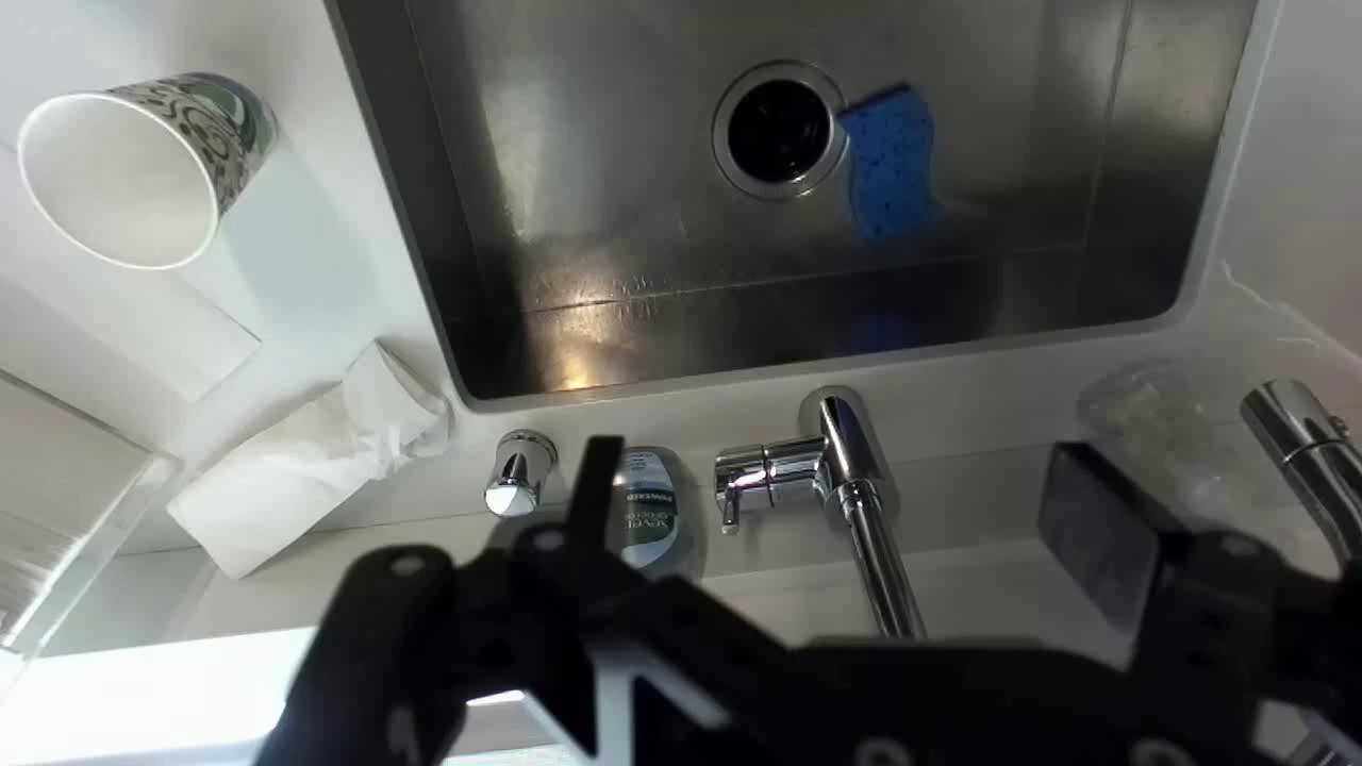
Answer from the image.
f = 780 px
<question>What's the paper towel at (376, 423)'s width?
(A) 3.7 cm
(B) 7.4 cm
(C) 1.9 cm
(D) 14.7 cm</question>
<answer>B</answer>
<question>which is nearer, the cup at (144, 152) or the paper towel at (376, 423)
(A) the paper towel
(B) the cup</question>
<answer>B</answer>
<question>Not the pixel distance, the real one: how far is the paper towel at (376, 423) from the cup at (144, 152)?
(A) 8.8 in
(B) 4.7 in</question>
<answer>A</answer>
